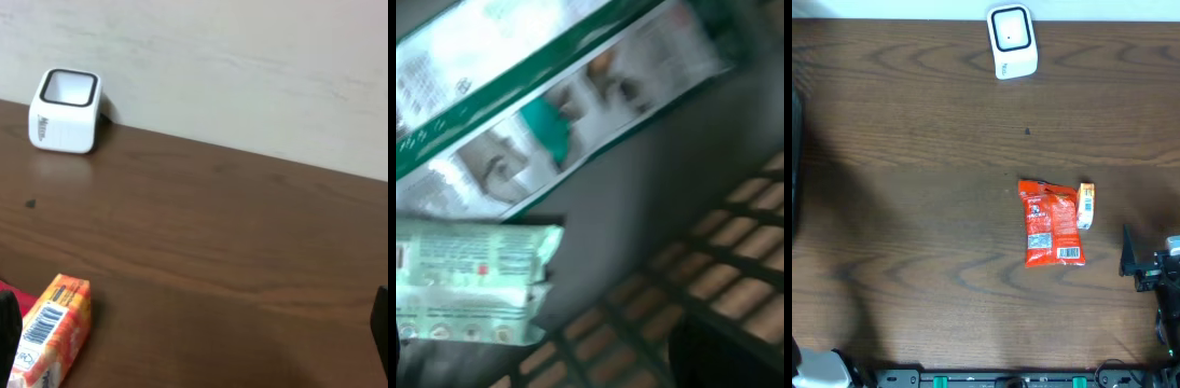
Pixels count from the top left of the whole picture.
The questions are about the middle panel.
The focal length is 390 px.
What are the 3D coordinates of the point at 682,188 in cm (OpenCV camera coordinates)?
(6.6, -0.4, 29.5)

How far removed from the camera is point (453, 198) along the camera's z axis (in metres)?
0.242

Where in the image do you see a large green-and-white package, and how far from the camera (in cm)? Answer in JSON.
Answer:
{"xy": [529, 100], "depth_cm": 25.7}

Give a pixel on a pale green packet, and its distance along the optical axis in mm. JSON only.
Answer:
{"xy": [446, 272], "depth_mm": 235}

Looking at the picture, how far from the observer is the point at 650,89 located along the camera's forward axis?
28.3 centimetres

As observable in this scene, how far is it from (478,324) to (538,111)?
146 millimetres

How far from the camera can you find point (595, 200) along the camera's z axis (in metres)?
0.278

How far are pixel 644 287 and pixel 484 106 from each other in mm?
158

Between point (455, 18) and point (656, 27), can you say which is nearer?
point (455, 18)

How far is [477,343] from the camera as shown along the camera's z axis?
252mm

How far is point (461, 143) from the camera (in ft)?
0.807

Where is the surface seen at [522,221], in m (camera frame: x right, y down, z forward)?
(-0.047, 0.018, 0.262)

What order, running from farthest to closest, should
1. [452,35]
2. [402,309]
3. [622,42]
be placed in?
[622,42] > [452,35] > [402,309]

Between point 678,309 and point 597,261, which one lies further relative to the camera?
point 597,261

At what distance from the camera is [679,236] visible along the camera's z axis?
0.936ft

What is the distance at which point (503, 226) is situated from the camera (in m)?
0.253

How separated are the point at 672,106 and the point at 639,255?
11.0cm

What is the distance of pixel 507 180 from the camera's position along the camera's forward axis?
25.4 centimetres

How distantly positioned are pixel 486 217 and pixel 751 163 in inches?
7.77
